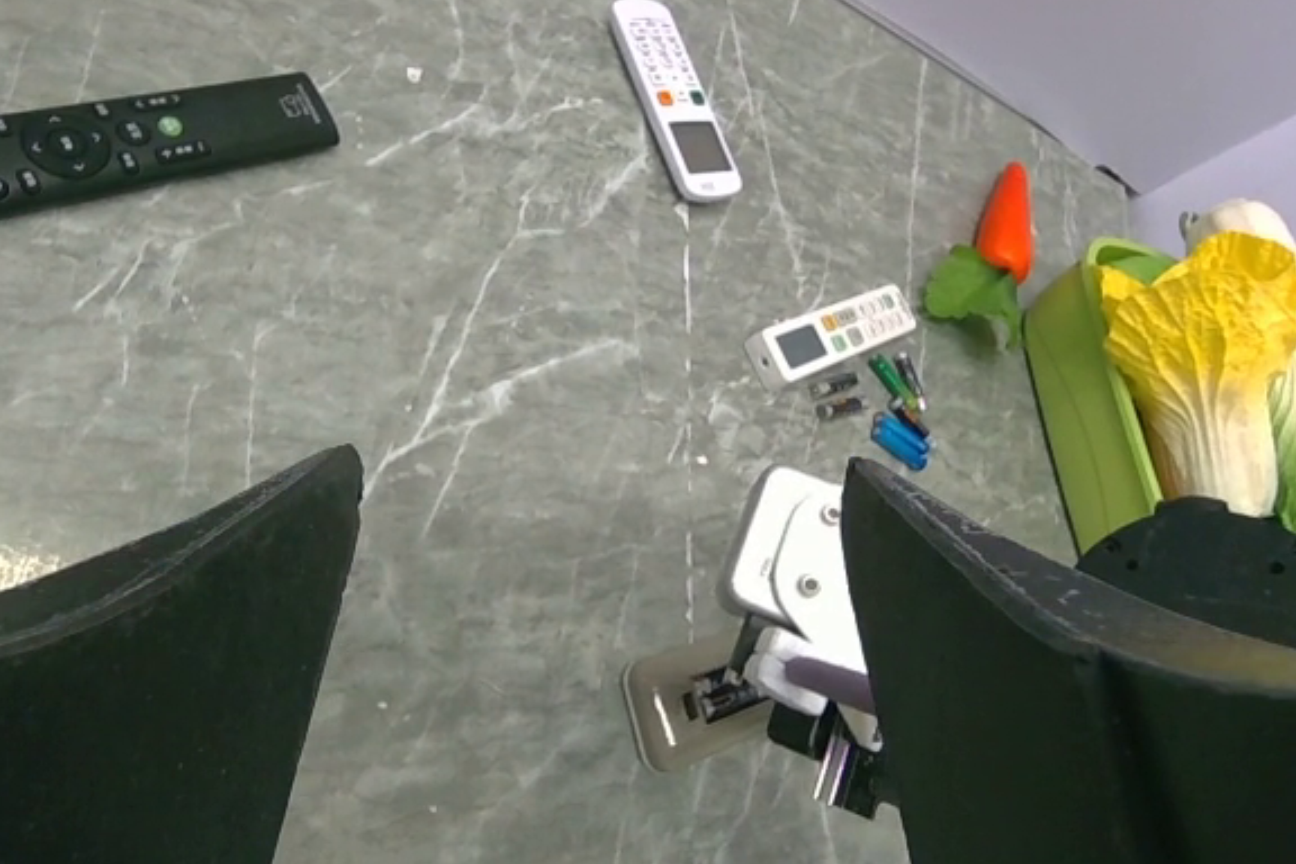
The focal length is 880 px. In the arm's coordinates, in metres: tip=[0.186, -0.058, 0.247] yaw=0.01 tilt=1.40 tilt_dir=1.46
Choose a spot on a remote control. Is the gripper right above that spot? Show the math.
Remote control: pixel (12, 163)
Spot straight below the gripper: (257, 659)
Gap right in the image ≈ -0.126 m
Gap up in the image ≈ 0.166 m
Image right, in the arm's axes = (cos(yaw), sin(yaw)) = (cos(0.01), sin(0.01)) = (1.000, 0.010)
Image up, in the arm's axes = (-sin(yaw), cos(yaw)) = (-0.010, 1.000)
Move = gap right × image right + gap up × image up = -0.126 × (1.000, 0.010) + 0.166 × (-0.010, 1.000) = (-0.128, 0.165) m
New position = tip + move = (0.186, -0.058) + (-0.128, 0.165) = (0.058, 0.107) m
Distance to move = √((-0.128)² + 0.165²) = 0.209 m
Lined up (within 0.02 m)? 0.209 ≥ 0.02, so no
